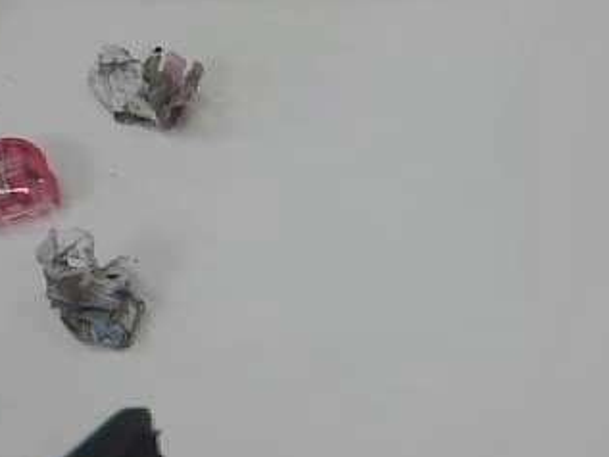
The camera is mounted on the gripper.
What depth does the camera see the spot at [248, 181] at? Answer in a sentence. The camera is separated from the spot at [248, 181] by 441 millimetres.
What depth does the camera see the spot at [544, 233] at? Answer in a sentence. The camera is separated from the spot at [544, 233] by 407 millimetres.
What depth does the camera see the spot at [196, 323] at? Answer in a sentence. The camera is separated from the spot at [196, 323] by 397 millimetres.
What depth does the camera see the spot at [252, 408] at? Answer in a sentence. The camera is separated from the spot at [252, 408] by 371 millimetres.
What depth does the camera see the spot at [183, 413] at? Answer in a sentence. The camera is separated from the spot at [183, 413] by 373 millimetres.
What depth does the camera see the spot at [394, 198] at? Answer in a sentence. The camera is separated from the spot at [394, 198] by 427 millimetres.
